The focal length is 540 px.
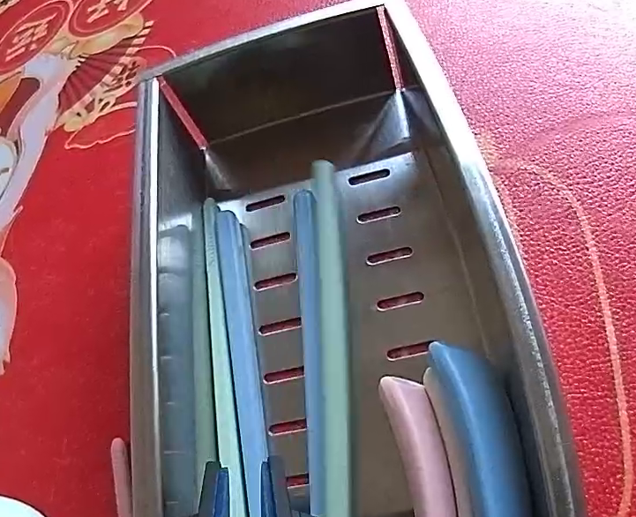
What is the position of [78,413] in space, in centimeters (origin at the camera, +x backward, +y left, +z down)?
(-16.9, 8.2, 5.2)

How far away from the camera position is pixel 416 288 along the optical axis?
0.533 feet

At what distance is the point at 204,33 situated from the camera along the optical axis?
0.257m

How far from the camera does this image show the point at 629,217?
0.158m

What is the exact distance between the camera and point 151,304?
13.4 centimetres

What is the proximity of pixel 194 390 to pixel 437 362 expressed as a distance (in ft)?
0.213

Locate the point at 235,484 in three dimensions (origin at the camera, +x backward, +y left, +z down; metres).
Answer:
(-0.138, 0.022, 0.061)

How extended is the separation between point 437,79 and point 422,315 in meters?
0.068

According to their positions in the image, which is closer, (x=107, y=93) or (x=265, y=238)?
(x=265, y=238)

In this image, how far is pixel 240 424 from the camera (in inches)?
5.85

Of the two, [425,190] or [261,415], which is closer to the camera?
[261,415]

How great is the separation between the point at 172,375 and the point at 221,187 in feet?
0.288

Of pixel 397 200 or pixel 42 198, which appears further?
pixel 42 198

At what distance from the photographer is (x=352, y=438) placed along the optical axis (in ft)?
0.473

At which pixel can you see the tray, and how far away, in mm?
(477, 181), 129 mm

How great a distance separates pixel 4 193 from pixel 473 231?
0.732 ft

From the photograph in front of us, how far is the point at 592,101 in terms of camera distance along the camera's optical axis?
18.3 cm

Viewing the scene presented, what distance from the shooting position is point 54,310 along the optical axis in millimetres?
194
